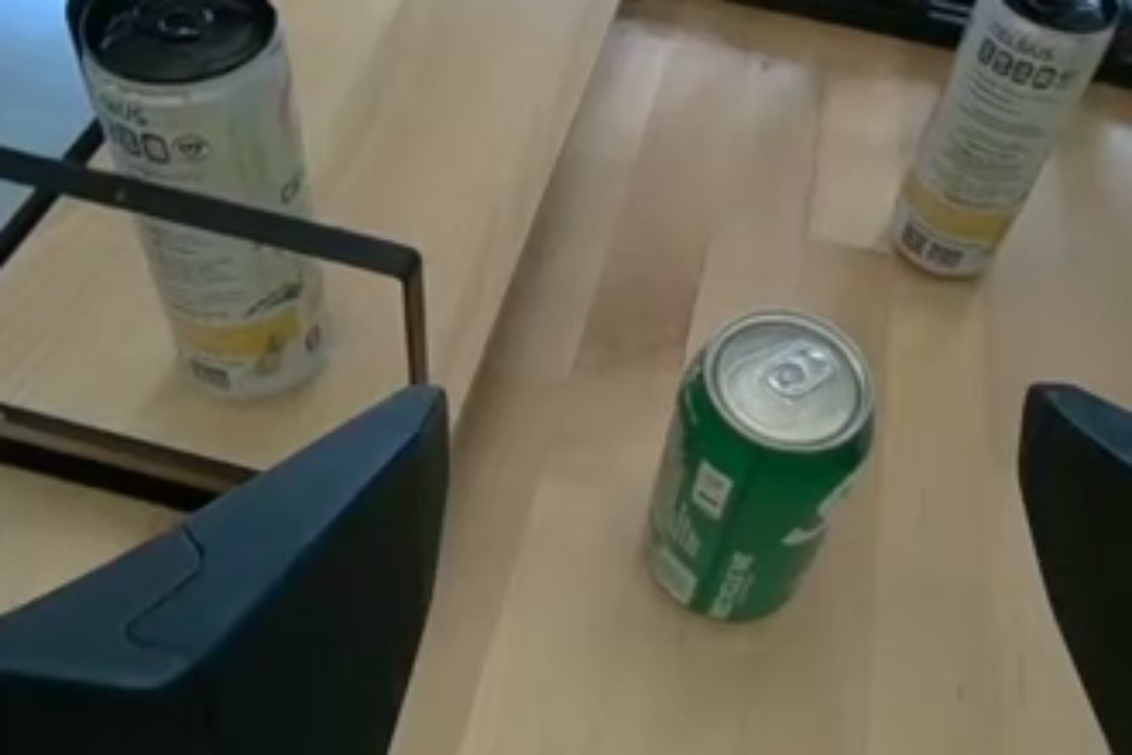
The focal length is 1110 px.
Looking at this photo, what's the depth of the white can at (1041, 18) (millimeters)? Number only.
436
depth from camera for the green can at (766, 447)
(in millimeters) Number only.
337
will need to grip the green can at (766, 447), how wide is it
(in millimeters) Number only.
62
